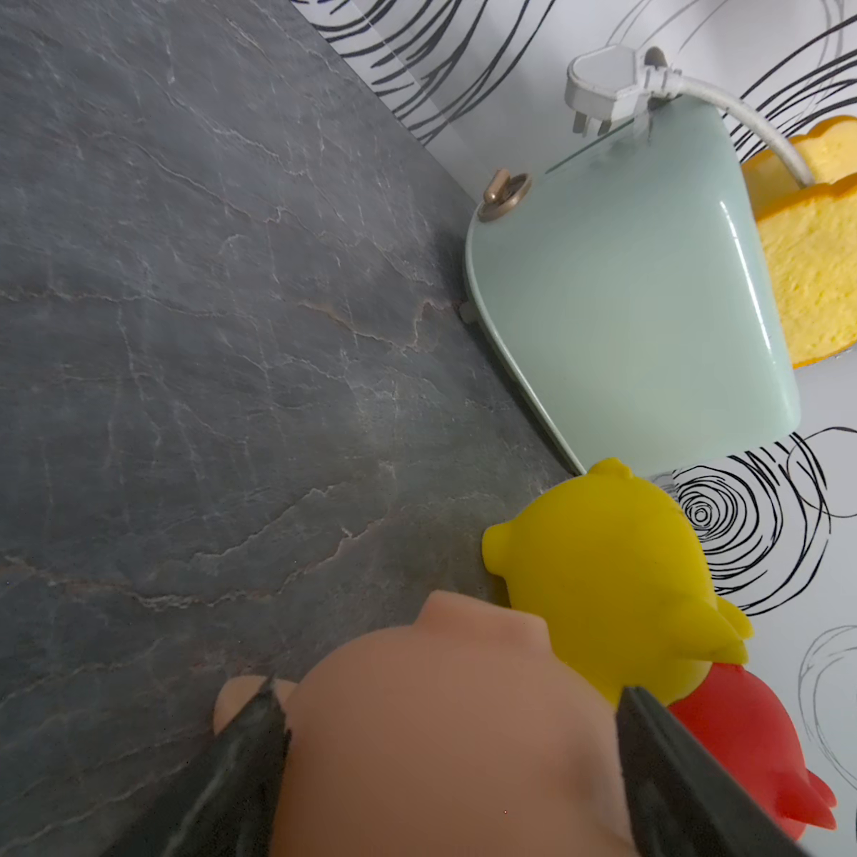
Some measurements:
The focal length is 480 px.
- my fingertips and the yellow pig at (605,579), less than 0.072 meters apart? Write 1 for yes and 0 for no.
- 0
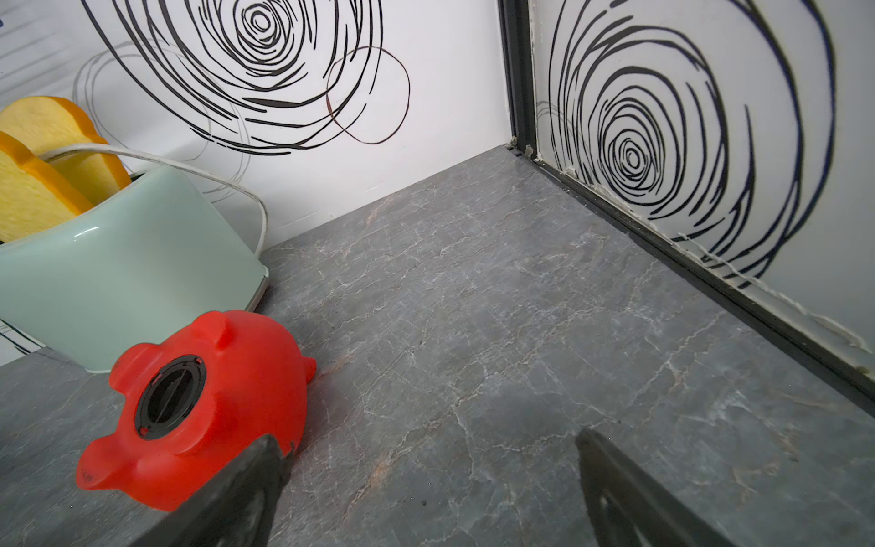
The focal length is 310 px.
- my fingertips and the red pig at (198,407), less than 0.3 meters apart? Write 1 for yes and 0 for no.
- 1
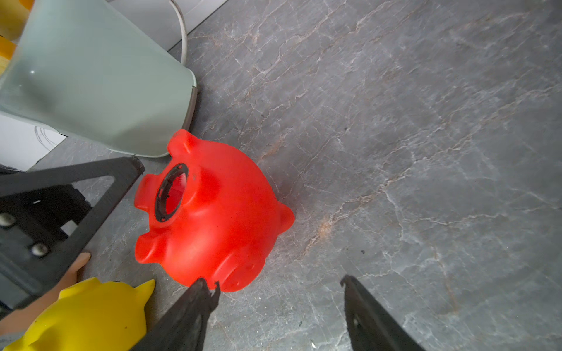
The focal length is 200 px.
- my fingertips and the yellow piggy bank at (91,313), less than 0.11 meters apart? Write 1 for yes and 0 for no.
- 0
